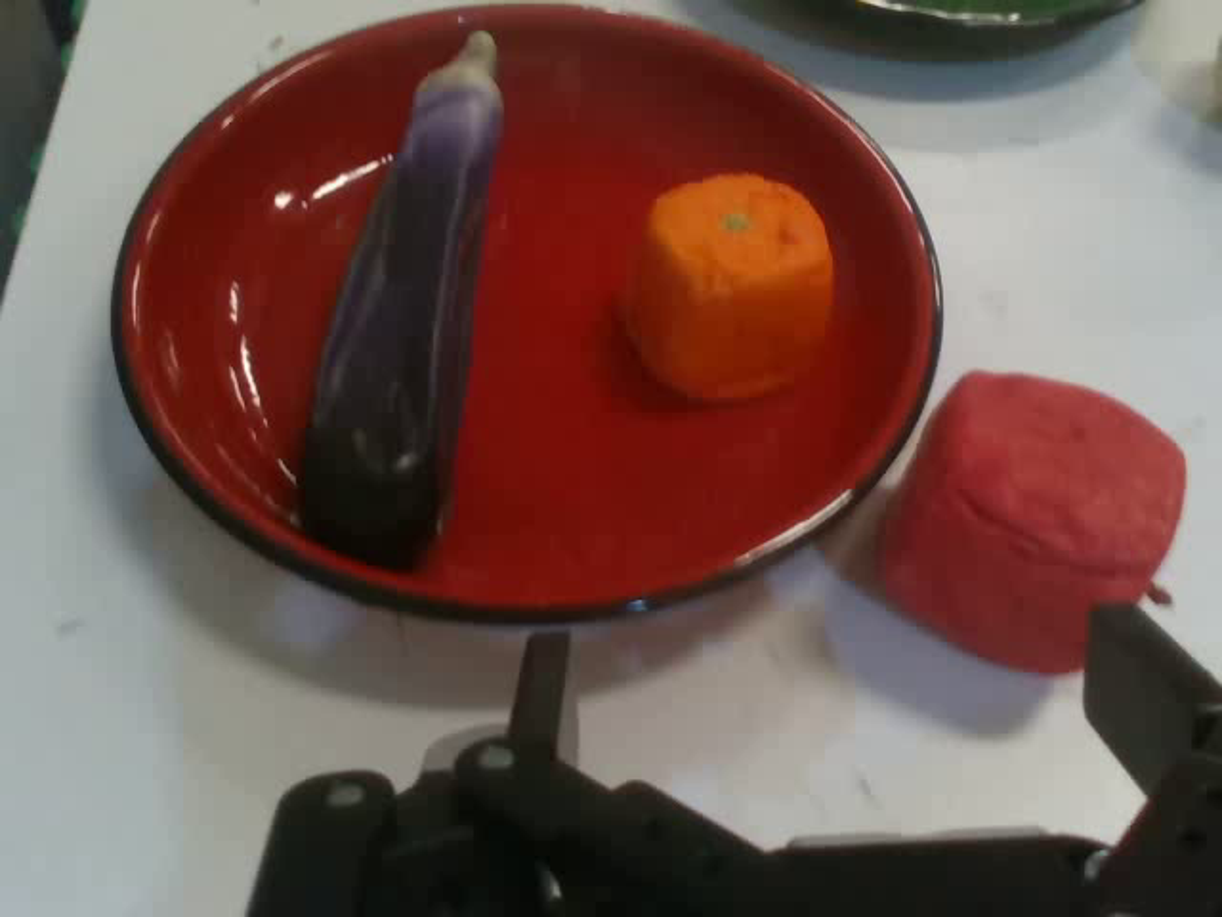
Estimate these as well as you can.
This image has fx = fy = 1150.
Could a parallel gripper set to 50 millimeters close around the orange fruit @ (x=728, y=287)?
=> no
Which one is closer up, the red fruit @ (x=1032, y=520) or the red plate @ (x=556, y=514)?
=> the red fruit
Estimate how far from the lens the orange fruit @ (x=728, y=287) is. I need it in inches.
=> 13.1 inches
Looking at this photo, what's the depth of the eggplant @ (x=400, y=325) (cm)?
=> 33.1 centimeters
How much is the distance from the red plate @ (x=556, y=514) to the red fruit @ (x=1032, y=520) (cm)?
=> 13.2 centimeters
